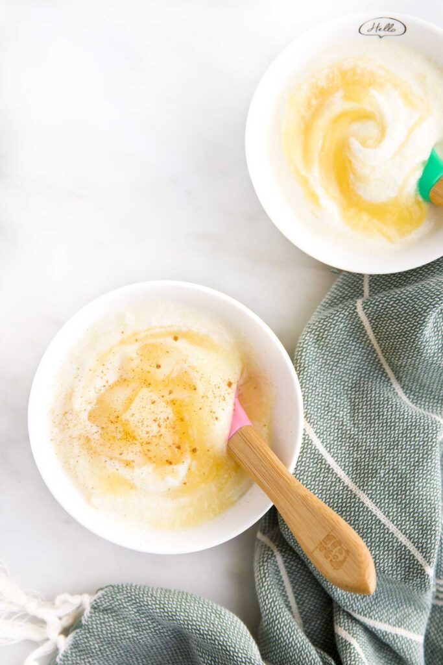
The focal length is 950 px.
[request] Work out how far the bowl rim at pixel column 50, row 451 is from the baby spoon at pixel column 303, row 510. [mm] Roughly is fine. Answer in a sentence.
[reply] The segment joining the bowl rim at pixel column 50, row 451 and the baby spoon at pixel column 303, row 510 has a length of 128 millimeters.
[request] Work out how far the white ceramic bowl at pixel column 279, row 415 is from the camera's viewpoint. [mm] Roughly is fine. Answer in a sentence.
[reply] The white ceramic bowl at pixel column 279, row 415 has a depth from the camera of 480 millimeters.
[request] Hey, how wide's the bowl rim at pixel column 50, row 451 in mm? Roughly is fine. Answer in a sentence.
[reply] The physical width of the bowl rim at pixel column 50, row 451 comes out to 132 millimeters.
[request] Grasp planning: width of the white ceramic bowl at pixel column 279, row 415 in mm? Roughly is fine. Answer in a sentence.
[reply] The true width of the white ceramic bowl at pixel column 279, row 415 is 133 millimeters.
